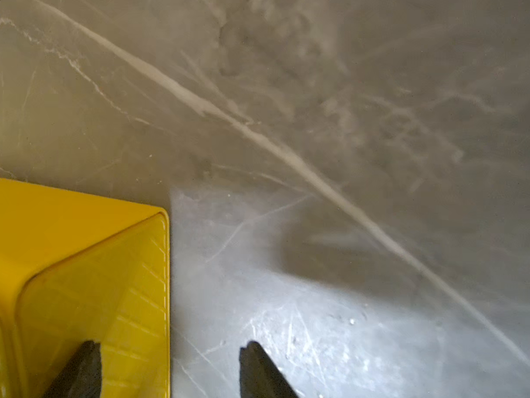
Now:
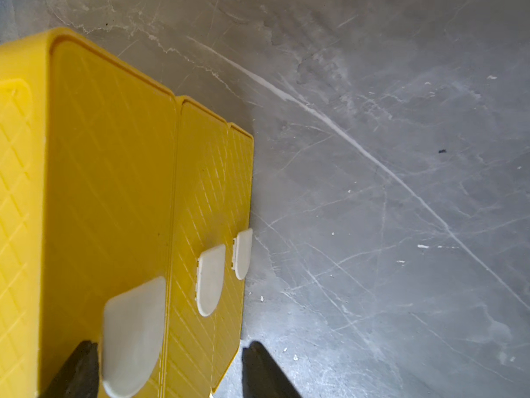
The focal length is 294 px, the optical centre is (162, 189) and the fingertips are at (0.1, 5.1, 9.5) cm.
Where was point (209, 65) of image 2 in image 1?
[62, 46]
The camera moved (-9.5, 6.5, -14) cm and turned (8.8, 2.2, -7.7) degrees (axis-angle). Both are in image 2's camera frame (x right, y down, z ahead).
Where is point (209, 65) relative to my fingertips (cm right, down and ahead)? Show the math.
In image 1: (62, 46)
Lens distortion: small
Without the rotation = (62, 46) rotated by (-8.8, -2.2, 7.7) degrees = (72, 85)
Shift in x = 72 - 209 = -137 px
Pixels from centre = 72 - 162 = -90 px
Depth = (focal length · move right - pixels from centre · move ahead) / shift = (294 · (-9.5) - (-90) · (-14)) / (-137) = (-2793 - 1260) / (-137) = -4053 / (-137) = 29.6 cm
Right of the camera ≈ 4.7 cm
Down from the camera ≈ -11.6 cm
From the fingertips = (right, down, depth) - fingertips = (4.7, -11.6, 29.6) - (0.1, 5.1, 9.5) = (4.6, -16.7, 20.1) cm
If I closed now, would that point be between the fingertips? no
